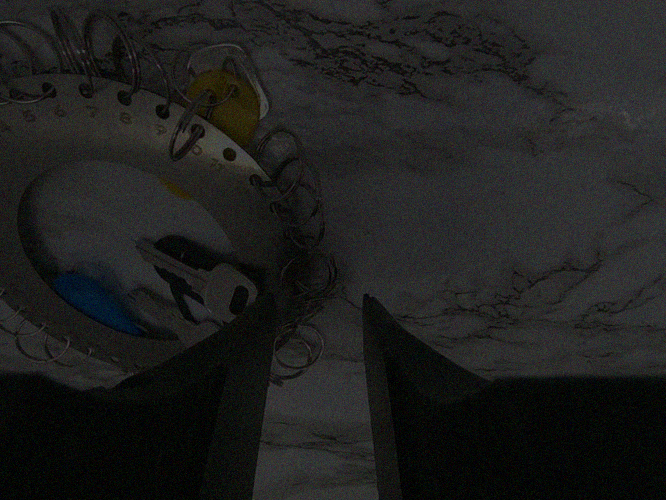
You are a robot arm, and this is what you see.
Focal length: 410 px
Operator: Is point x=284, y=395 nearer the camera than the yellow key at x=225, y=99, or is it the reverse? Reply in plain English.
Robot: The yellow key at x=225, y=99 is nearer the lens.
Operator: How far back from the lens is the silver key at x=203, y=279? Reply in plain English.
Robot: Depth: 6.2 inches.
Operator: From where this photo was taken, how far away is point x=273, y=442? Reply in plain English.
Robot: It's about 9.6 inches away.
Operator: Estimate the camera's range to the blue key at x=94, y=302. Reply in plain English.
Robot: About 6.8 inches.
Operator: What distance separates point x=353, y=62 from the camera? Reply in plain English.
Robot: Roughly 4.5 inches from the viewpoint.
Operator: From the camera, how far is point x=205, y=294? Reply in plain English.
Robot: 6.3 inches or so.
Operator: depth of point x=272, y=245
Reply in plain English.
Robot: I'd estimate 5.9 inches.
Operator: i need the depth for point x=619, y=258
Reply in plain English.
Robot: The camera is 5.7 inches from point x=619, y=258.
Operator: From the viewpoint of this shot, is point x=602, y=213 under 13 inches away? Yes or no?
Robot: yes
